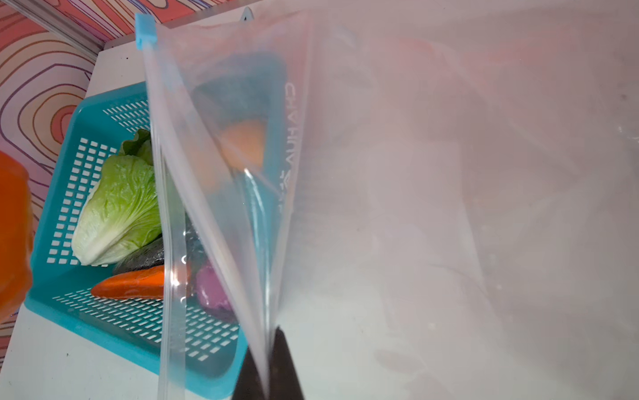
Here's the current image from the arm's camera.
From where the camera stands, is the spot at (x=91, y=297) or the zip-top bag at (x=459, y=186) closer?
zip-top bag at (x=459, y=186)
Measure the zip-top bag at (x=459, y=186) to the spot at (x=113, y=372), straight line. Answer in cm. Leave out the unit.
46.8
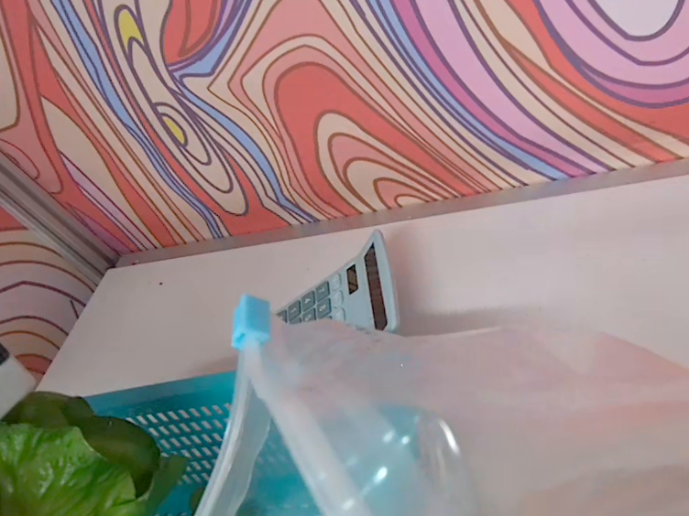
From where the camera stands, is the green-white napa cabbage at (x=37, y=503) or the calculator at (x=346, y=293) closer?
green-white napa cabbage
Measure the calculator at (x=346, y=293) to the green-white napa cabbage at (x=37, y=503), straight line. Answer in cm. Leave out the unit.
28.1
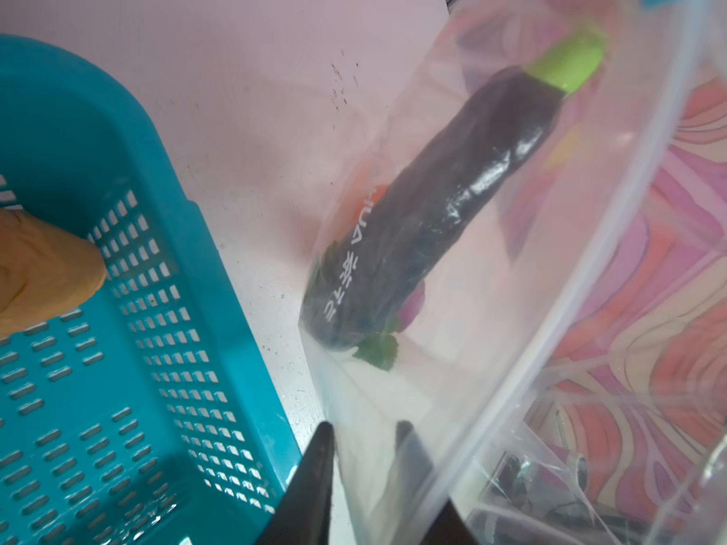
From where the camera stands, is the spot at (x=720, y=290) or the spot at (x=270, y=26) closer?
spot at (x=270, y=26)
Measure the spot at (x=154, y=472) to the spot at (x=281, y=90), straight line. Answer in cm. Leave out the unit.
30.4
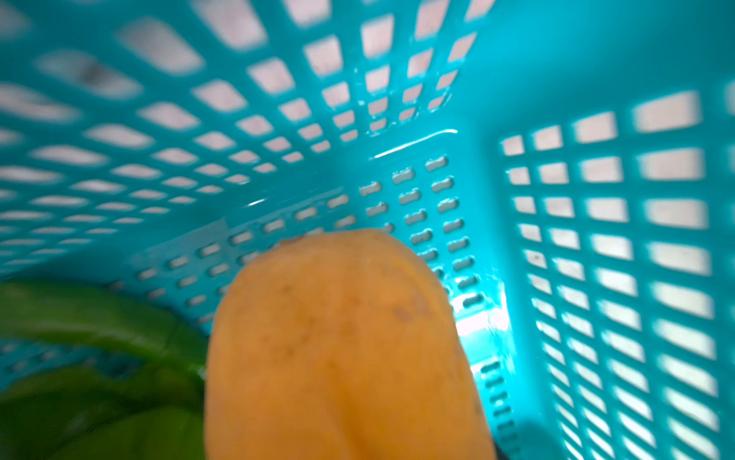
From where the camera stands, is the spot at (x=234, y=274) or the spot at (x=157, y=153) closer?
spot at (x=157, y=153)
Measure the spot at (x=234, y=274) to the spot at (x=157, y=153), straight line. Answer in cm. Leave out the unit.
6.6
